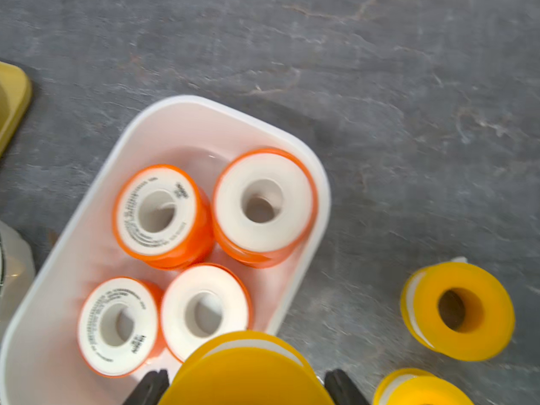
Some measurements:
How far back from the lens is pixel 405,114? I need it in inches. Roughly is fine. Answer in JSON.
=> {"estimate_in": 10}
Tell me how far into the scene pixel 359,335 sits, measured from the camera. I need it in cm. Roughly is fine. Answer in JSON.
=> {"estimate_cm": 22}
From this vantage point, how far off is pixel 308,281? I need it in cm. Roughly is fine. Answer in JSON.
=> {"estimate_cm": 23}
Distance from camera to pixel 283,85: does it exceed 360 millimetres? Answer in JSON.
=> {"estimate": false}
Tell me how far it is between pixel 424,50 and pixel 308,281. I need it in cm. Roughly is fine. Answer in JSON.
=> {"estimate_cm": 22}
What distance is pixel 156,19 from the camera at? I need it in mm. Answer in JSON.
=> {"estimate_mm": 334}
